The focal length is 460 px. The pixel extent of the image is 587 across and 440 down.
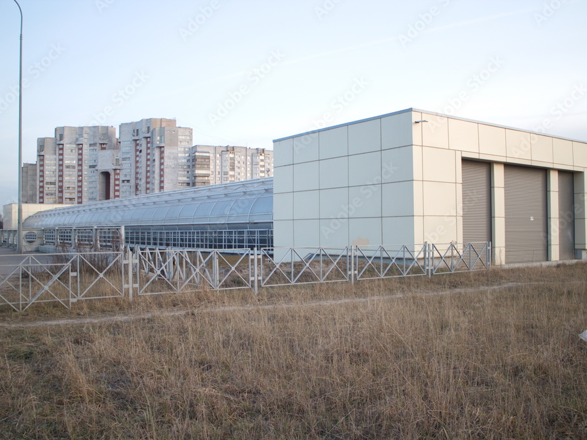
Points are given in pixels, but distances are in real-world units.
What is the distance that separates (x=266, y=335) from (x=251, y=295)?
5263mm

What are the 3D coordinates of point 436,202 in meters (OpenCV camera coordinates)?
(5.84, -0.73, 19.04)

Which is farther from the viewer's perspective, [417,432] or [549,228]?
[549,228]

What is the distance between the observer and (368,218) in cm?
1964

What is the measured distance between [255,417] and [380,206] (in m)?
15.2

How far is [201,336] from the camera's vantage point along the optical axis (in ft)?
25.9

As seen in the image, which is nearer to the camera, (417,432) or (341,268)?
(417,432)

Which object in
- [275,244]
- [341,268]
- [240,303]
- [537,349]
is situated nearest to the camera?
[537,349]

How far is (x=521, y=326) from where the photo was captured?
8393 mm

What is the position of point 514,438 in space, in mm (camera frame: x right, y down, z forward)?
(1988, 1972, 4223)

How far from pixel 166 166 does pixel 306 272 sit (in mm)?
65319

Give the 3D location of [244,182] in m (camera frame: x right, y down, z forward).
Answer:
(-3.22, -2.48, 30.47)

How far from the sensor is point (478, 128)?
20758mm

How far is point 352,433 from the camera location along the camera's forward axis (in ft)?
14.4

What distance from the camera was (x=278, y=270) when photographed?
49.3 feet

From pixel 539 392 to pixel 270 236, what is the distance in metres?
20.2

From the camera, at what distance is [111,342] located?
7459mm

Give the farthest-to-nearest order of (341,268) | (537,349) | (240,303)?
(341,268), (240,303), (537,349)

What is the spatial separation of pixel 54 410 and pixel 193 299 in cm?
673

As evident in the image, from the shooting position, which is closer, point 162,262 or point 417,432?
point 417,432

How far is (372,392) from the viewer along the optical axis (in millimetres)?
5319

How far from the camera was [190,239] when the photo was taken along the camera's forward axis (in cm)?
3065

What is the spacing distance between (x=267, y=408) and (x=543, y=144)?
23239 millimetres
